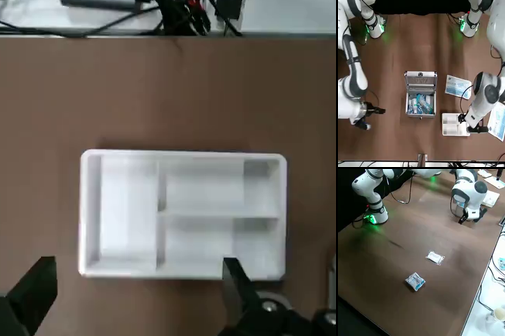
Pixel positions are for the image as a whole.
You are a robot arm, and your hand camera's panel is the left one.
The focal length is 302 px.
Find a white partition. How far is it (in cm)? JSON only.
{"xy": [183, 213], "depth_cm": 37.5}
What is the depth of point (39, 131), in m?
0.38
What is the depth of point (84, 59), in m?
0.38
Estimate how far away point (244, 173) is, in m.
0.38
